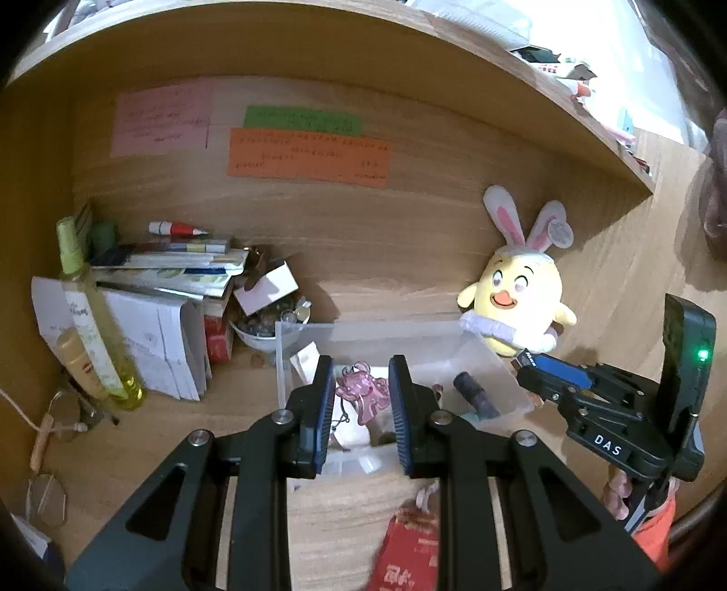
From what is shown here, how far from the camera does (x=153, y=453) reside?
19.0cm

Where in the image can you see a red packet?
[411,550]

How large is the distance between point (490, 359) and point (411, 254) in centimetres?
20.1

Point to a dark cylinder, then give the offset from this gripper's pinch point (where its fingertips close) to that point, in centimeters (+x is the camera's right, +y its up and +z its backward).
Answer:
(475, 393), offset (14.1, -9.0, -18.3)

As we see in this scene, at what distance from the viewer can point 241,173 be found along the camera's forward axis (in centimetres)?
30.0

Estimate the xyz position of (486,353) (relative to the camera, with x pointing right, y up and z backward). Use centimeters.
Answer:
(16.0, -7.6, -33.0)

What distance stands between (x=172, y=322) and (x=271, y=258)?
0.188 metres

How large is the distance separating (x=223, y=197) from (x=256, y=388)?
9.48 inches

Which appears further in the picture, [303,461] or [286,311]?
[286,311]

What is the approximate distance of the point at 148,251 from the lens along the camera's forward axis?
0.820 ft

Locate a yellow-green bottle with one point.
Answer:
(98, 328)

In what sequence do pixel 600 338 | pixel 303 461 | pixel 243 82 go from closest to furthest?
pixel 303 461 < pixel 243 82 < pixel 600 338

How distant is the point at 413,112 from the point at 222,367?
41.6cm

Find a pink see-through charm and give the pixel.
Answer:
(364, 393)

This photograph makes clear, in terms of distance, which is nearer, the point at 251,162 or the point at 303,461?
the point at 303,461

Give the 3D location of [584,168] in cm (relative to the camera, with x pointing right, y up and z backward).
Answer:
(38.0, 21.6, -33.1)

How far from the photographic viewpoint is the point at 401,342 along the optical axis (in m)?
0.357

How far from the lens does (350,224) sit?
1.243ft

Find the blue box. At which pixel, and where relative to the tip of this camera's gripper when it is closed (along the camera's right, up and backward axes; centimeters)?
[526,361], offset (13.5, -2.1, -6.6)

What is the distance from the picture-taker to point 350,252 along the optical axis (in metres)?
0.402

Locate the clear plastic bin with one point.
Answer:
(373, 328)

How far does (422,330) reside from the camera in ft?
1.169

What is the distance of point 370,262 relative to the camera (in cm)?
41.9
